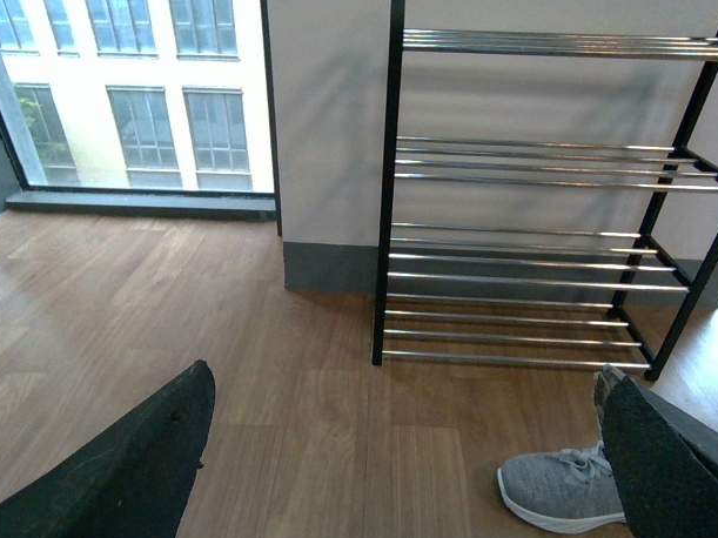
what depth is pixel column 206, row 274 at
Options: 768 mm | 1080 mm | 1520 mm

1080 mm

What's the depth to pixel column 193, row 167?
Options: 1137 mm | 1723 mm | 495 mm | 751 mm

1723 mm

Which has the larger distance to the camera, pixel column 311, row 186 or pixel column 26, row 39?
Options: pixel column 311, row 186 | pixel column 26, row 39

pixel column 26, row 39

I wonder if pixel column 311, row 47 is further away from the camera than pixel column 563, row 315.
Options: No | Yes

No

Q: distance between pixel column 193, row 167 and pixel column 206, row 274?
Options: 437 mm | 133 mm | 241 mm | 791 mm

791 mm

